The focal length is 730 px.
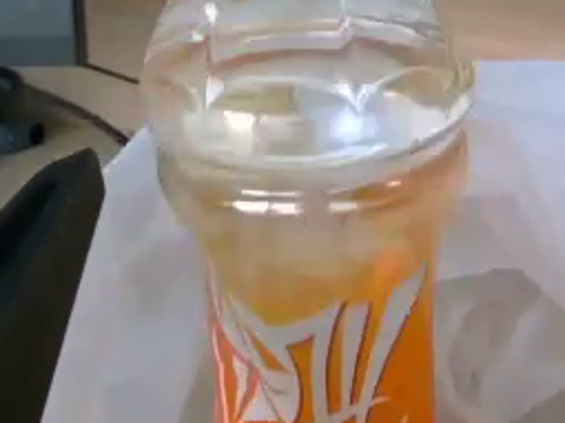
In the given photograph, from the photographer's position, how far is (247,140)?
12.1 centimetres

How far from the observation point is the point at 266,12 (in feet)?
0.390

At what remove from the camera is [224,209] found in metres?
0.127

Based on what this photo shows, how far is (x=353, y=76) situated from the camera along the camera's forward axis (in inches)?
4.62

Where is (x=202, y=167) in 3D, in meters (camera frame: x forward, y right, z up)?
(0.127, -0.013, 0.008)

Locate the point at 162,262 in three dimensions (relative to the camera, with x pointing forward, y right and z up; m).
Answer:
(0.219, -0.035, -0.015)

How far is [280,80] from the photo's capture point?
0.119 m

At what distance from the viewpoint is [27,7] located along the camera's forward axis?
377 millimetres

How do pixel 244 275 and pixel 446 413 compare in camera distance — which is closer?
pixel 244 275

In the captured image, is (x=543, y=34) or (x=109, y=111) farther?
(x=109, y=111)

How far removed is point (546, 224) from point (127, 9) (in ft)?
1.149

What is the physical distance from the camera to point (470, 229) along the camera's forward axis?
23.0 cm

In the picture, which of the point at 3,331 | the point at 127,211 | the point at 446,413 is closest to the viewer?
the point at 3,331

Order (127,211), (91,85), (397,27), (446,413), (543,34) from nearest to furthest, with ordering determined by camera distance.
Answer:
(397,27), (127,211), (446,413), (543,34), (91,85)

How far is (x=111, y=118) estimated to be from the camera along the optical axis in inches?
21.17

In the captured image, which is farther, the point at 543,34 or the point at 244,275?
the point at 543,34

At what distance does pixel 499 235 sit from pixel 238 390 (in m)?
0.111

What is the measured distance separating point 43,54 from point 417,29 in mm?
305

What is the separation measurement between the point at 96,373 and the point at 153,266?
35 millimetres

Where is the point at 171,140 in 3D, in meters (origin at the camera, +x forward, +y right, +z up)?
(0.130, -0.019, 0.013)

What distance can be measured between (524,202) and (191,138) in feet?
0.418

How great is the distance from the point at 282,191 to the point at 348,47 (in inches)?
1.02

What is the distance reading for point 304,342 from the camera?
13.2 centimetres
